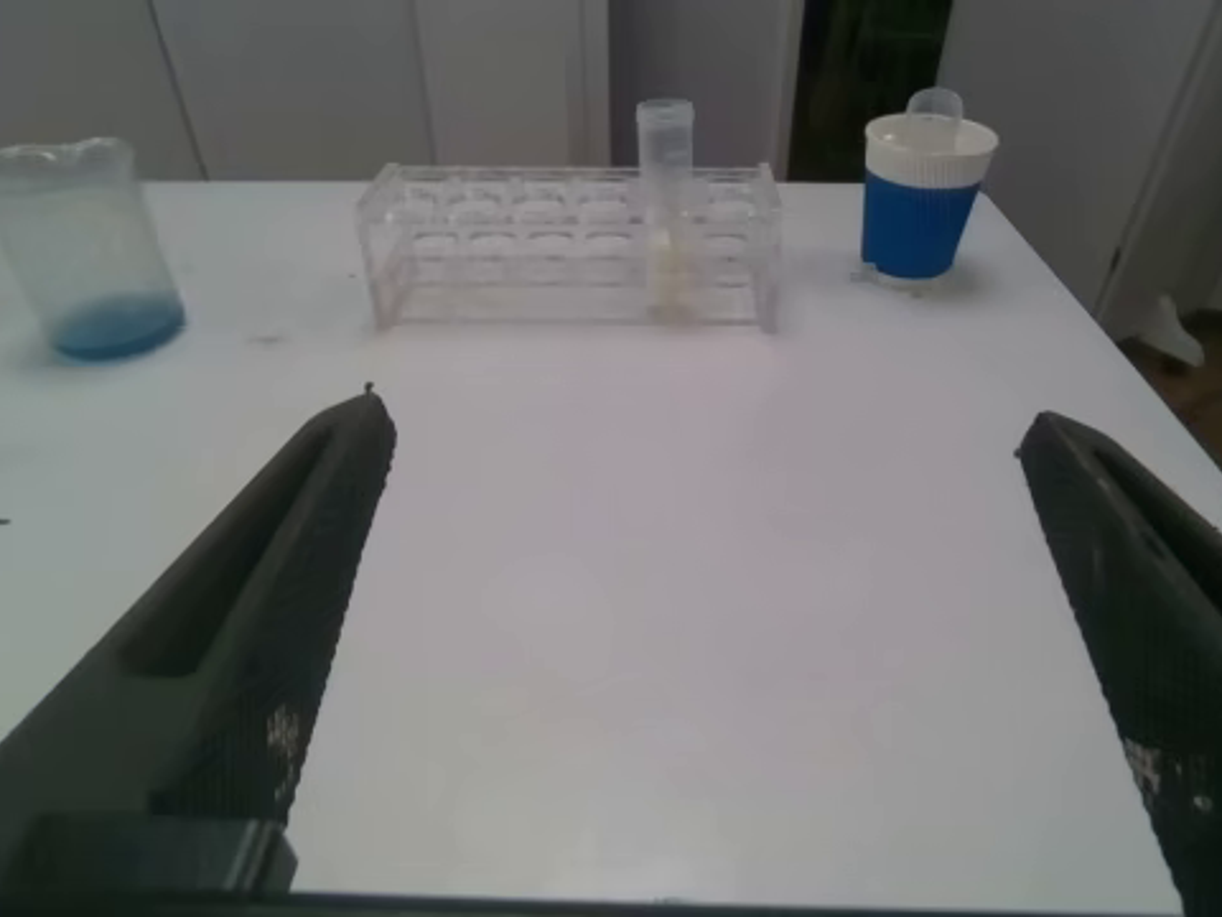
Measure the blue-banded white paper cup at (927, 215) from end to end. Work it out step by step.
Real span ≈ 9.8 cm
Opposite edges: (925, 280), (932, 114)
Apparent span = √((932 − 925)² + (280 − 114)²) = 166 px
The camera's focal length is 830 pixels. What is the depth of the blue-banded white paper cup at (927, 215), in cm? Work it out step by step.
Distance from the camera = focal length × real span ÷ apparent span = 830 × 9.8 ÷ 166 = 49.0 cm
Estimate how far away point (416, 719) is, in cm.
28.9
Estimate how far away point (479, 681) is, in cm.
30.1
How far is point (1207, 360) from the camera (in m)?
1.721
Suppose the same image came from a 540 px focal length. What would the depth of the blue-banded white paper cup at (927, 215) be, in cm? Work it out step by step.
Distance from the camera = focal length × real span ÷ apparent span = 540 × 9.8 ÷ 166 = 31.9 cm
